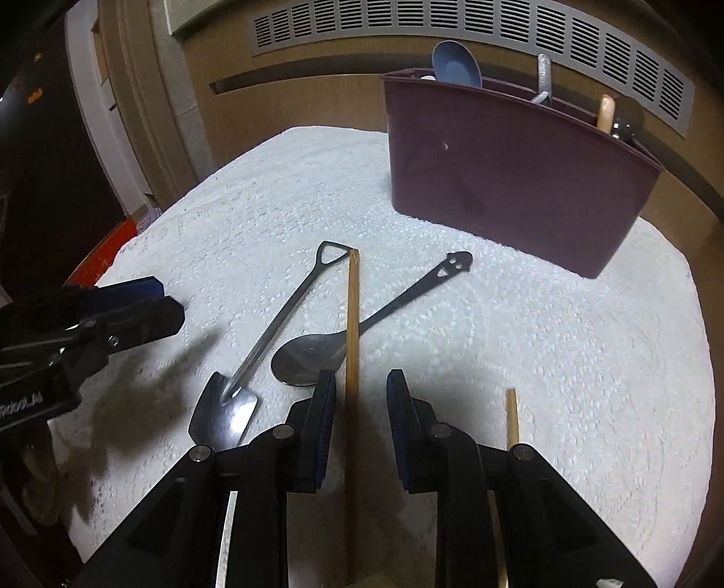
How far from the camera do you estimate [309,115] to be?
13.37 inches

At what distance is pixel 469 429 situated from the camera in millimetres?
110

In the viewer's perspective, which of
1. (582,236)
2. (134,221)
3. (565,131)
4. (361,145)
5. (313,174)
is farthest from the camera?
(134,221)

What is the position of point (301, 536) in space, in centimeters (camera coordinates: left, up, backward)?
(2.5, -9.7, -8.7)

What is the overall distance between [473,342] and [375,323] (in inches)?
2.08

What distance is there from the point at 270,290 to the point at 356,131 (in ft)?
0.90

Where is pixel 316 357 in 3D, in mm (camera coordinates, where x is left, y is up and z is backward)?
(22, -25, -135)

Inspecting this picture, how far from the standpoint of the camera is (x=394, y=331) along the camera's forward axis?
0.14m

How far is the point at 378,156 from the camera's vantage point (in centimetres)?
26.5

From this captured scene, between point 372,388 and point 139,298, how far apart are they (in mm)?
141

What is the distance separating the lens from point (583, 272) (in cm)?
15.4

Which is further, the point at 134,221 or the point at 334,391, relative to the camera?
the point at 134,221

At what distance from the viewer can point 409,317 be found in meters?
0.15

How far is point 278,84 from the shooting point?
31.2cm

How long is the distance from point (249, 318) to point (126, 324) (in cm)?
7.8

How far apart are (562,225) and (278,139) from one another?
1.184ft

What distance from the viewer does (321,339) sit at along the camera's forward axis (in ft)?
0.47

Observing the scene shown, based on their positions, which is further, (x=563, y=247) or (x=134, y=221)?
(x=134, y=221)

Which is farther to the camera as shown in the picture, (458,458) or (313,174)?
(313,174)

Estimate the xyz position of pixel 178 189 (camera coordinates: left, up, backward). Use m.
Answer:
(0.382, 0.248, -0.459)

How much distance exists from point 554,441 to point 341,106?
1.365ft

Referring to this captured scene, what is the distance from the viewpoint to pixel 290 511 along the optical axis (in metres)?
0.09

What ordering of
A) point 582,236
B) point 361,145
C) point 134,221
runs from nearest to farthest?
point 582,236 < point 361,145 < point 134,221
